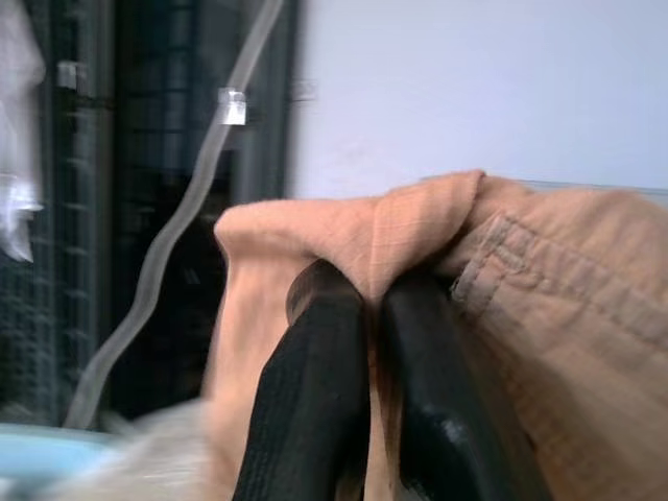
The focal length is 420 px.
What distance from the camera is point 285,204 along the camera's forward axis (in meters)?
0.10

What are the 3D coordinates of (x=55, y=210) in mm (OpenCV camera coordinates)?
(-590, -72, 884)

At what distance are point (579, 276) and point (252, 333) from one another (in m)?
0.08

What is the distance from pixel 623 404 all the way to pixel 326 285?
2.13 inches

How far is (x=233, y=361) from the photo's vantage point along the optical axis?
0.396 feet

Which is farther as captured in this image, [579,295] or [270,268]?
[270,268]

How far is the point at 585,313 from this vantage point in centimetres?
7.2

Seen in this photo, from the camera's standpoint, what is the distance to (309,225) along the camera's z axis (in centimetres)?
8.7

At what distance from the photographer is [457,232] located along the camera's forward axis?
0.262 ft

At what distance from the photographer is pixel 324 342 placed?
2.41 inches

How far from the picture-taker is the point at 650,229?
0.225 feet

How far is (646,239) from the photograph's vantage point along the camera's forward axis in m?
0.07

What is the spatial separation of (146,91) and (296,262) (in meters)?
0.92

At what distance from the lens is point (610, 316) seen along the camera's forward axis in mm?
69

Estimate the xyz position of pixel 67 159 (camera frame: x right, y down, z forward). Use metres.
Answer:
(-0.566, -0.182, 0.886)

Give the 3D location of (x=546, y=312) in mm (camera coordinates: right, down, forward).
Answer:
(39, 12, 74)

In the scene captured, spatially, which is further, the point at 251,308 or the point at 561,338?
the point at 251,308

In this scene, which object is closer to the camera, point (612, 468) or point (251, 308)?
point (612, 468)

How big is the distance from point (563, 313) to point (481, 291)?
1.4 centimetres

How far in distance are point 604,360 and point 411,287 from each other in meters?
0.04

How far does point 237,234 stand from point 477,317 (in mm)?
62
